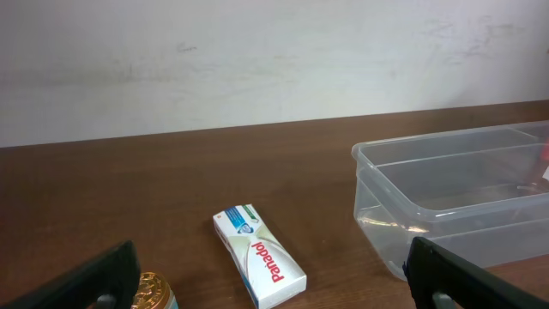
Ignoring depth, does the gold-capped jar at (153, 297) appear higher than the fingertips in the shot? No
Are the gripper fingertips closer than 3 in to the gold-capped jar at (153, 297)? No
